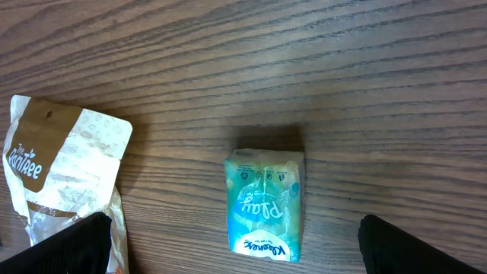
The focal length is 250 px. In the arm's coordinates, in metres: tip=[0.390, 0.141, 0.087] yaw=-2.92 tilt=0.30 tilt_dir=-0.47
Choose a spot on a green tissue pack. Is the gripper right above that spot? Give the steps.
Green tissue pack: pixel (265, 206)
Where the gripper would land: (260, 178)
Gap right in the image: about 0.004 m
Gap up in the image: about -0.015 m
Image right, in the arm's axes = (cos(yaw), sin(yaw)) = (cos(-2.92), sin(-2.92)) = (-0.976, -0.220)
Image up, in the arm's axes = (-sin(yaw), cos(yaw)) = (0.220, -0.976)
Move = gap right * image right + gap up * image up = 0.004 * (-0.976, -0.220) + (-0.015) * (0.220, -0.976) = (-0.007, 0.014) m
Target = tip + move = (0.390, 0.141) + (-0.007, 0.014) = (0.383, 0.155) m
Length of the move = sqrt((-0.007)^2 + 0.014^2) = 0.016 m
Lined up (within 0.02 m)? 0.016 < 0.02, so yes
